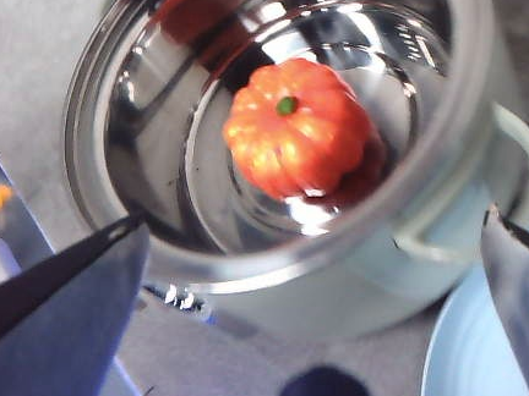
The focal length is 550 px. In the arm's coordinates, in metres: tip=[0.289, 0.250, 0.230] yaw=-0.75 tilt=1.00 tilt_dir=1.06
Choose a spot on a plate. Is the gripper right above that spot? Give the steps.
Plate: pixel (479, 356)
Where the gripper would land: (440, 369)
Error right in the picture ≈ 0.019 m
Error up in the picture ≈ 0.009 m
Picture right, in the arm's axes = (cos(yaw), sin(yaw)) = (cos(-0.75), sin(-0.75)) = (0.732, -0.682)
Picture up, in the arm's axes = (-sin(yaw), cos(yaw)) = (0.682, 0.732)
Move = error right · picture right + error up · picture up = 0.019 · (0.732, -0.682) + 0.009 · (0.682, 0.732) = (0.020, -0.006) m
Target = tip + move = (0.289, 0.250) + (0.020, -0.006) = (0.309, 0.244) m
Distance to move = √(0.020² + (-0.006)²) = 0.021 m
Lined up (within 0.02 m)? 0.021 ≥ 0.02, so no
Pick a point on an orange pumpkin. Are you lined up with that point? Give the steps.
Orange pumpkin: pixel (294, 127)
Where the gripper would land: (440, 369)
Error right in the picture ≈ -0.050 m
Error up in the picture ≈ 0.105 m
Picture right, in the arm's axes = (cos(yaw), sin(yaw)) = (cos(-0.75), sin(-0.75)) = (0.732, -0.682)
Picture up, in the arm's axes = (-sin(yaw), cos(yaw)) = (0.682, 0.732)
Move = error right · picture right + error up · picture up = -0.050 · (0.732, -0.682) + 0.105 · (0.682, 0.732) = (0.035, 0.111) m
Target = tip + move = (0.289, 0.250) + (0.035, 0.111) = (0.324, 0.361) m
Distance to move = √(0.035² + 0.111²) = 0.116 m
Lined up (within 0.02 m)? 0.116 ≥ 0.02, so no
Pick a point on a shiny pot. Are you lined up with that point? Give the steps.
Shiny pot: pixel (196, 15)
Where the gripper would land: (440, 369)
Error right in the picture ≈ -0.121 m
Error up in the picture ≈ 0.207 m
Picture right, in the arm's axes = (cos(yaw), sin(yaw)) = (cos(-0.75), sin(-0.75)) = (0.732, -0.682)
Picture up, in the arm's axes = (-sin(yaw), cos(yaw)) = (0.682, 0.732)
Move = error right · picture right + error up · picture up = -0.121 · (0.732, -0.682) + 0.207 · (0.682, 0.732) = (0.053, 0.234) m
Target = tip + move = (0.289, 0.250) + (0.053, 0.234) = (0.342, 0.484) m
Distance to move = √(0.053² + 0.234²) = 0.240 m
Lined up (within 0.02 m)? 0.240 ≥ 0.02, so no
